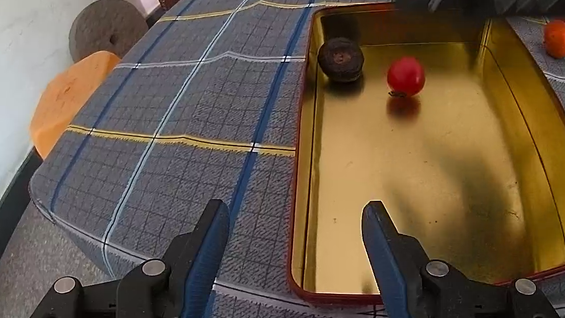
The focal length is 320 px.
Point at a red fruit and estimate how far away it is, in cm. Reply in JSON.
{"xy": [404, 77], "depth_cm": 23.2}
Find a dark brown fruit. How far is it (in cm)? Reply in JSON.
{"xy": [339, 56], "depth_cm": 25.9}
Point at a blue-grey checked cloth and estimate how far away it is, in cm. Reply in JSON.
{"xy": [194, 121], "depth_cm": 27.7}
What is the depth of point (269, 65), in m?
0.311
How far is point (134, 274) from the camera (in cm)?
6.8
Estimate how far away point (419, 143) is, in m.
0.218
